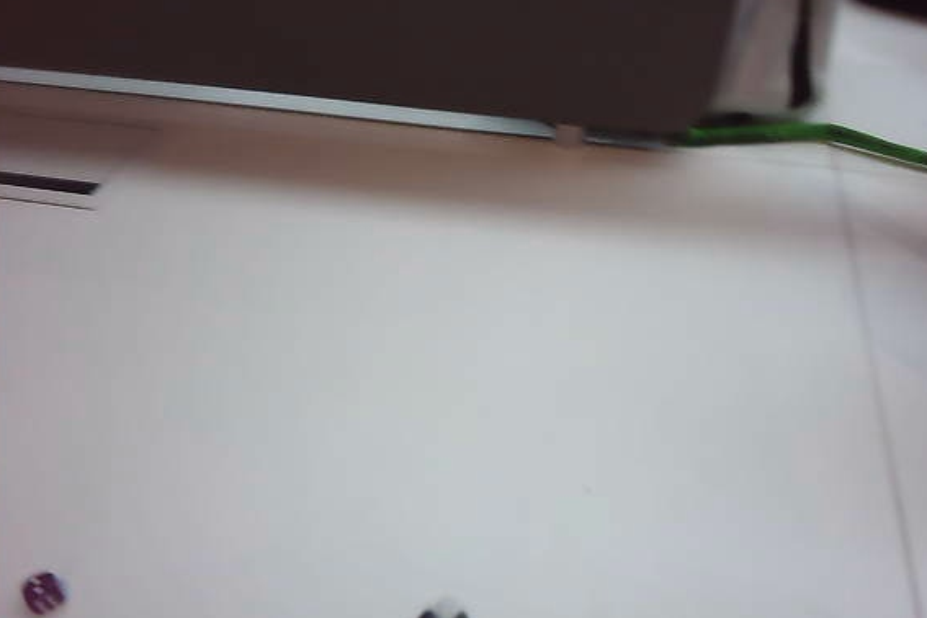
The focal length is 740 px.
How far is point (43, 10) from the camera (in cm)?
57.3
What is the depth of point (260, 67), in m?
0.572
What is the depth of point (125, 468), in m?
0.361
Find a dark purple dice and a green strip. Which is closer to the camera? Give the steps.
Dark purple dice: at (43, 589), depth ≈ 30.5 cm
Green strip: at (777, 131), depth ≈ 57.9 cm
Compare the depths: 30.5 < 57.9
Closer to the camera: dark purple dice
